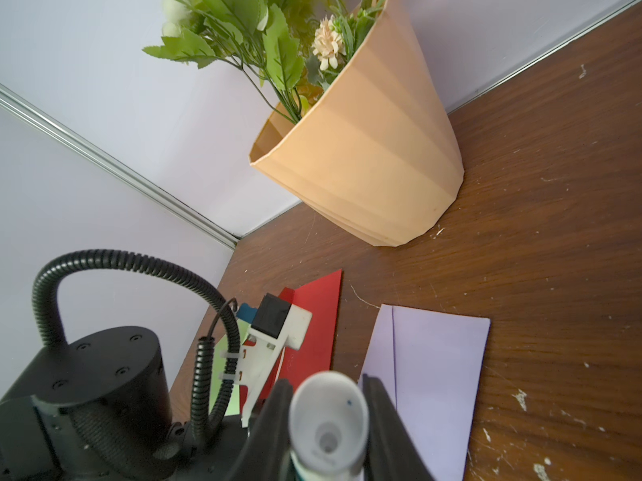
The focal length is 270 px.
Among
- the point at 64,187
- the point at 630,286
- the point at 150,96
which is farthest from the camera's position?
the point at 64,187

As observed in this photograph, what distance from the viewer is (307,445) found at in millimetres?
65

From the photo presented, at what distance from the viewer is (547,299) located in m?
0.208

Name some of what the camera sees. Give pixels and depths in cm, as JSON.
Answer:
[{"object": "flower pot", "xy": [372, 166], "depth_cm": 24.4}, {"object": "glue stick", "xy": [328, 421], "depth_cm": 6.9}]

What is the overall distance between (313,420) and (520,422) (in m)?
0.196

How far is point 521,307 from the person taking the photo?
0.217 metres

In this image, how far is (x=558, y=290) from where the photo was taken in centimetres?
20.5

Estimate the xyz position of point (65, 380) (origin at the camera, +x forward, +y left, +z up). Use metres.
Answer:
(0.147, 0.144, -0.074)

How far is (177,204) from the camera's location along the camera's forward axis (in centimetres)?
78.4

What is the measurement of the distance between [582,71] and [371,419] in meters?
0.384

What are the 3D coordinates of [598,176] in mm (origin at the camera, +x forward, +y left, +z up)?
(218, -225, 49)

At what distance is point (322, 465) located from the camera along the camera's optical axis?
0.063 meters

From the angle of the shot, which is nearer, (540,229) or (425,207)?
(540,229)

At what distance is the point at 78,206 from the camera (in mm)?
649

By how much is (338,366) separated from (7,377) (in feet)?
2.182

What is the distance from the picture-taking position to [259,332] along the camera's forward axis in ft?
0.728

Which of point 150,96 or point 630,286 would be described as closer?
point 630,286

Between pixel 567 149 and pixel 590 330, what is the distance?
15.6 cm
